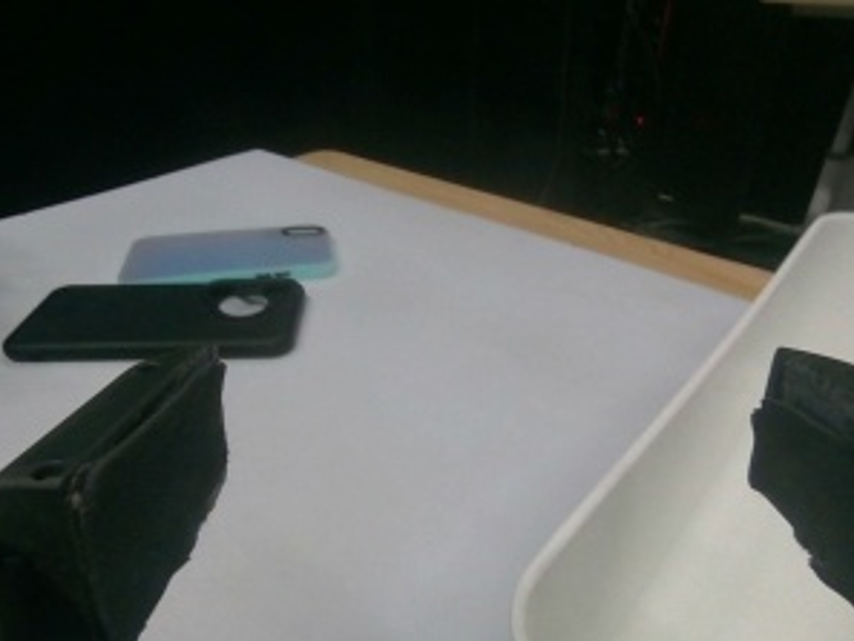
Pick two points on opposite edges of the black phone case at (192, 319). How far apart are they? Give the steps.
Real span: about 16.6 cm
Opposite edges: (21, 322), (299, 318)
Apparent span = sqrt((299 - 21)^2 + (322 - 318)^2) = 278 px
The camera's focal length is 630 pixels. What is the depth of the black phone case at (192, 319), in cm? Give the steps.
Depth = focal length * real span / apparent span = 630 * 16.6 / 278 = 37.6 cm
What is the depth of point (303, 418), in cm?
30.8
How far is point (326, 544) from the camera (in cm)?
24.5
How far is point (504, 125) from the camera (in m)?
1.570
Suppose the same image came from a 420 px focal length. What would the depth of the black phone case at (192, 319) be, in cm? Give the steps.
Depth = focal length * real span / apparent span = 420 * 16.6 / 278 = 25.1 cm
